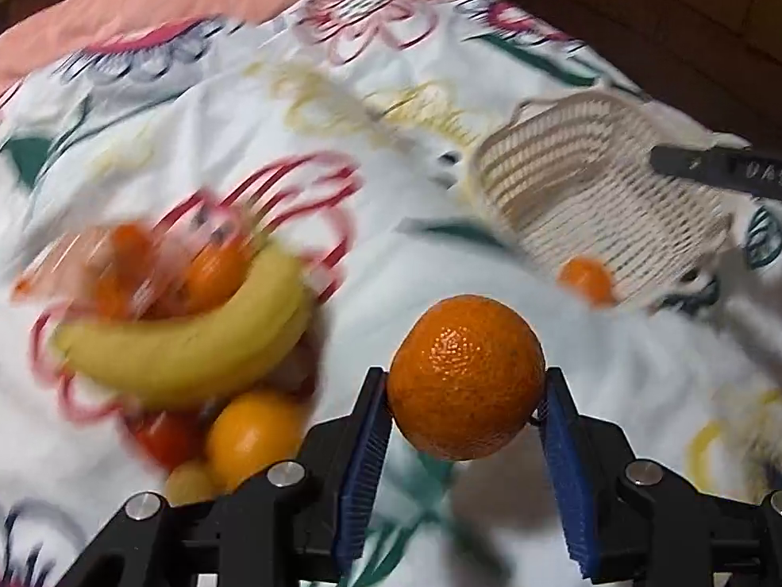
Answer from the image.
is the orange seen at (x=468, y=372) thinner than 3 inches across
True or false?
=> true
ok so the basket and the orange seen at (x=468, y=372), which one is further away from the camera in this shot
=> basket
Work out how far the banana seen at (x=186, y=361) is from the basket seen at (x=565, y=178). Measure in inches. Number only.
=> 13.3
